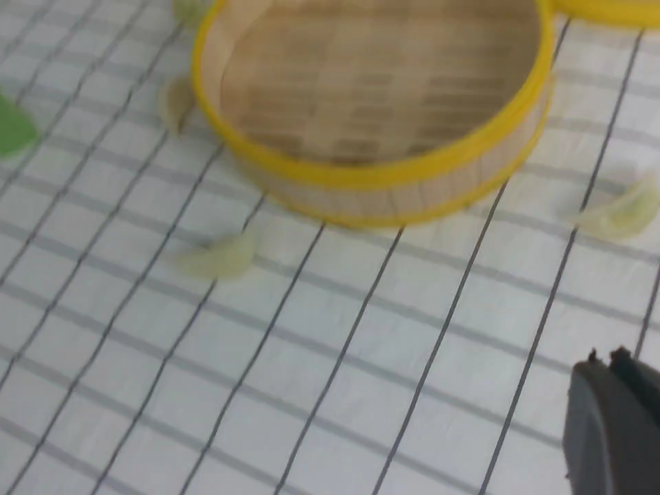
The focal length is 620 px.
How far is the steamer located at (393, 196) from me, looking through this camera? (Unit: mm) 347
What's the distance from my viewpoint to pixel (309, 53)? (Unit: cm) 43.3
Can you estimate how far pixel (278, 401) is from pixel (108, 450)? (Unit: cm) 10.6
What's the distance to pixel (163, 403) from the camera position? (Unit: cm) 37.4
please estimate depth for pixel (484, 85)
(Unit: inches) 14.9
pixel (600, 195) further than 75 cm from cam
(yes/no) no
